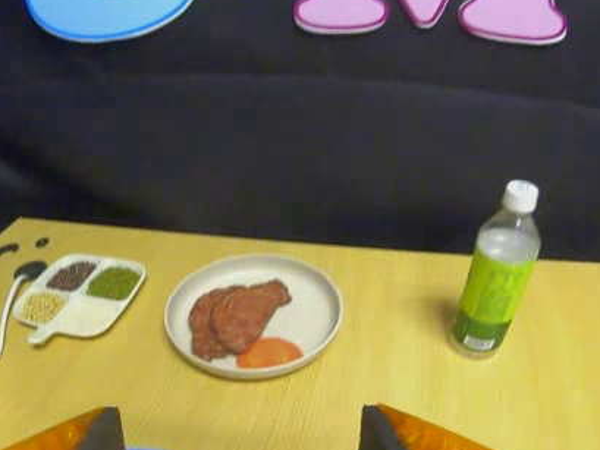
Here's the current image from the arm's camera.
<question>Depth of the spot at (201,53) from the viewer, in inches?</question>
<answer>24 inches</answer>
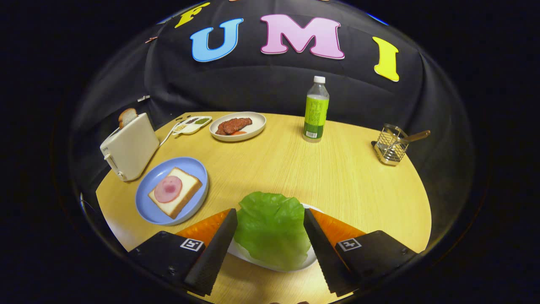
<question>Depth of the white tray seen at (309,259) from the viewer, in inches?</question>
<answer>6 inches</answer>
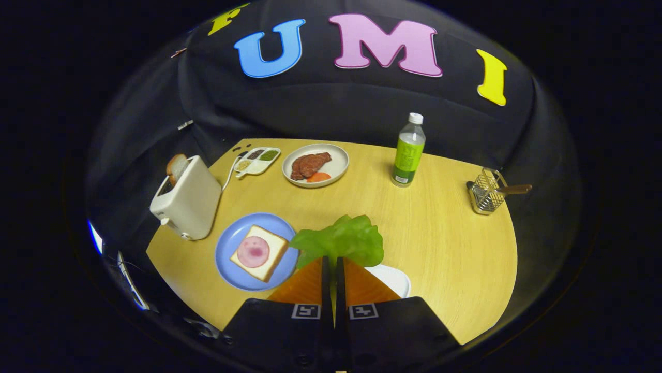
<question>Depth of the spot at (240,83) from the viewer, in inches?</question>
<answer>20 inches</answer>
